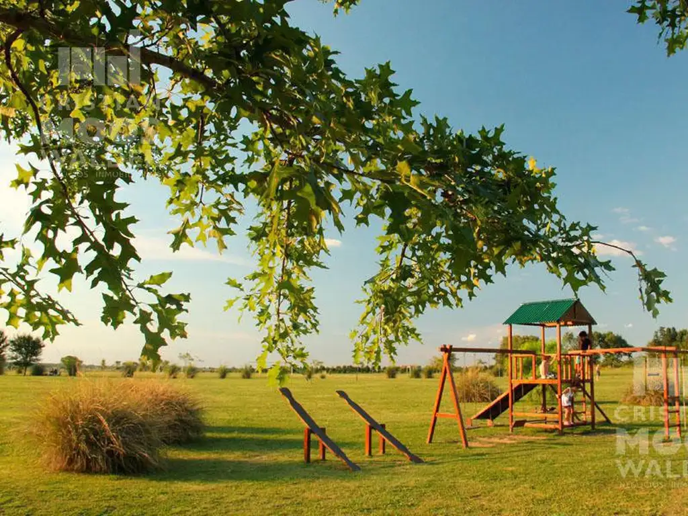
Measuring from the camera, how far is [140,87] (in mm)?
4316

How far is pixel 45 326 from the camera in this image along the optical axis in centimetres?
492

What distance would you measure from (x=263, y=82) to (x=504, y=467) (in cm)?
957

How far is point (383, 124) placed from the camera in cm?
337

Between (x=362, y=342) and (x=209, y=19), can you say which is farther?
(x=362, y=342)

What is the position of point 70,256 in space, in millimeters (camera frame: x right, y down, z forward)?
(-1578, -10, 3387)

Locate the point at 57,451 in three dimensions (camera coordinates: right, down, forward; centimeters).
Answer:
(-471, 317, 963)

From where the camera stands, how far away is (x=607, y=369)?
58969 mm

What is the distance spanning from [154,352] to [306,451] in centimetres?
852

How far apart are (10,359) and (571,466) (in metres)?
46.7

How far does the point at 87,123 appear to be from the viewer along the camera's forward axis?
18.0ft

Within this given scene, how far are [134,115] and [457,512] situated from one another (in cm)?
604

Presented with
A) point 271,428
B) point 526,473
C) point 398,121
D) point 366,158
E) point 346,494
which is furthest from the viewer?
point 271,428

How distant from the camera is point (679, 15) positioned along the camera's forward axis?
679cm

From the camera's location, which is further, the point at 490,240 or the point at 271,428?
the point at 271,428

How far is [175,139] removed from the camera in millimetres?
4961

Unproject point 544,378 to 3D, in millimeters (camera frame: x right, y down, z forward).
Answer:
(5554, 3340, 16234)

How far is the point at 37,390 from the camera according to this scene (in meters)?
11.3

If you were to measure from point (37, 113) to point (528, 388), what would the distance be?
17.0m

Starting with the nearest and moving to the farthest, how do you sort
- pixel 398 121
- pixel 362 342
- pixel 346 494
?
pixel 398 121 → pixel 362 342 → pixel 346 494

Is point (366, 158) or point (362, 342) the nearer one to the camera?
point (366, 158)

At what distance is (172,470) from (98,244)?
796cm

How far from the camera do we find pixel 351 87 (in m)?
3.92
